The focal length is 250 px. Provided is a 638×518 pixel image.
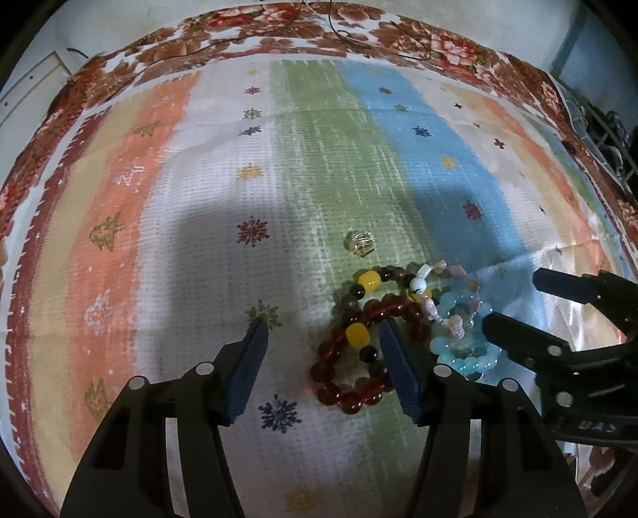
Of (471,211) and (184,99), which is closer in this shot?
(471,211)

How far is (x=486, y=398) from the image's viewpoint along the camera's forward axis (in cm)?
6.0

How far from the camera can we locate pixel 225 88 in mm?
250

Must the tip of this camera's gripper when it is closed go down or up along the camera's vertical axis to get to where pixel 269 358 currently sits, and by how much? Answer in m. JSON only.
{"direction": "down", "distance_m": 0.019}

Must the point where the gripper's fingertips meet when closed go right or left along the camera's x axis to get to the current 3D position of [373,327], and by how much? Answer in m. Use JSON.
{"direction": "right", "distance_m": 0.030}

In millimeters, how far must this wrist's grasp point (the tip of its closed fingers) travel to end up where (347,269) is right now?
44

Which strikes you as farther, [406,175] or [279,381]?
[406,175]

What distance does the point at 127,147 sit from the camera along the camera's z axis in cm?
19.1

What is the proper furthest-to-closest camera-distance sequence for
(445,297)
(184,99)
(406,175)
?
(184,99) → (406,175) → (445,297)

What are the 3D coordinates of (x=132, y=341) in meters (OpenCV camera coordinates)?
(-0.123, 0.051, 0.117)

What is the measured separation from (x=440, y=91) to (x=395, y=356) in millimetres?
459

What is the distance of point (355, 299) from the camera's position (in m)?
0.138

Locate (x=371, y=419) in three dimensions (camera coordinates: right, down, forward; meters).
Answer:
(0.028, 0.090, 0.119)

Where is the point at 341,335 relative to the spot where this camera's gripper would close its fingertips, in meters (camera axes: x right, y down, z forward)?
(0.011, 0.006, 0.005)

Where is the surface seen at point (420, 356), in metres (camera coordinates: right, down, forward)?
(0.037, 0.036, 0.085)

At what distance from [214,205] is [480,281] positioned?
0.212 metres

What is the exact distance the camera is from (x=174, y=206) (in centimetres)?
16.2

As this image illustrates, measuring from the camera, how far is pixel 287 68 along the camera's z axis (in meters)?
0.287

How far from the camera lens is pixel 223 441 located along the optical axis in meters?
0.102

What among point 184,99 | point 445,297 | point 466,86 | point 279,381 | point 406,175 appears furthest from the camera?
point 466,86

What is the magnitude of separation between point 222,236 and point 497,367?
8.73 inches

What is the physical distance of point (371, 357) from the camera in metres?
0.121

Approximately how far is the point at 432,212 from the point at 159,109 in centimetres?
35.3

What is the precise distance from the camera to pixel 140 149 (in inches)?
7.45

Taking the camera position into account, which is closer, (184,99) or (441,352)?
(441,352)

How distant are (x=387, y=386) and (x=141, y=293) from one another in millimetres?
168

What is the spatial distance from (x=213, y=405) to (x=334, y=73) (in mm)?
410
